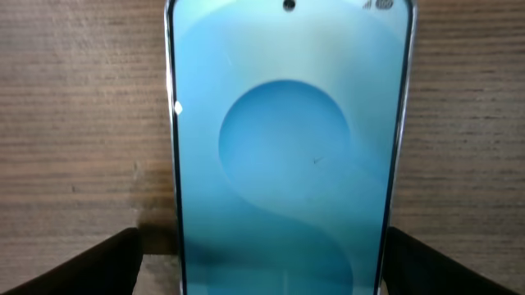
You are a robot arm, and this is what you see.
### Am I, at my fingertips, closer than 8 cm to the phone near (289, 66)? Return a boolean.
true

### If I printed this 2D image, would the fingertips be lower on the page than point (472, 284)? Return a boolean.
false

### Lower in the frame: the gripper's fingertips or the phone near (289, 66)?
the gripper's fingertips

